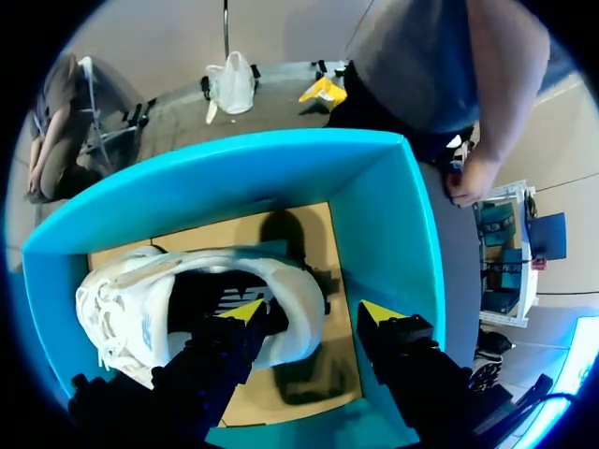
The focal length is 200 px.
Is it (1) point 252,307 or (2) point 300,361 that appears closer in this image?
(1) point 252,307

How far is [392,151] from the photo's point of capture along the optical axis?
100 mm

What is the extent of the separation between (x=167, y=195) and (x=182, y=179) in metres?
0.022

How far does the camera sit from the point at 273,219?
0.207 m

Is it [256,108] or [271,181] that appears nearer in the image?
[271,181]

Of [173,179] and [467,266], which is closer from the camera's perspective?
[173,179]

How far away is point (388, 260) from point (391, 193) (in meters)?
0.047

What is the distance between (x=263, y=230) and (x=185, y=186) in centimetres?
11.8

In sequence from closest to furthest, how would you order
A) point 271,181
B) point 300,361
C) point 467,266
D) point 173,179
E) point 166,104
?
point 173,179
point 271,181
point 300,361
point 467,266
point 166,104

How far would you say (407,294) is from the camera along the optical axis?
0.113m

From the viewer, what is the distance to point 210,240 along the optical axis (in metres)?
0.188

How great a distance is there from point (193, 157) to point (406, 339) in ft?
0.384

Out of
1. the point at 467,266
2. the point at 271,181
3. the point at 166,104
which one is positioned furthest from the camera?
the point at 166,104

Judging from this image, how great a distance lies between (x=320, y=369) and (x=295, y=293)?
178 mm

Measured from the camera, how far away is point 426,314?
0.318ft

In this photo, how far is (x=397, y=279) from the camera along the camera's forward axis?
12.3cm

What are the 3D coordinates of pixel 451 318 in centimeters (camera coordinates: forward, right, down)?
(26.8, 25.4, 16.2)

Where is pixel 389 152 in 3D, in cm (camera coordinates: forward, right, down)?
(10.3, 4.5, -4.6)

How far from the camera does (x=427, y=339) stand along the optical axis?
64 mm

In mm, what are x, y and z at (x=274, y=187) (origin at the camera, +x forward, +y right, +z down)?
(132, -26, -29)

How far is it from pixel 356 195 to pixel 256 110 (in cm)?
117.1

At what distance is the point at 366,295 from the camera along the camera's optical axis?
0.170 metres

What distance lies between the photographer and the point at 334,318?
0.694 ft
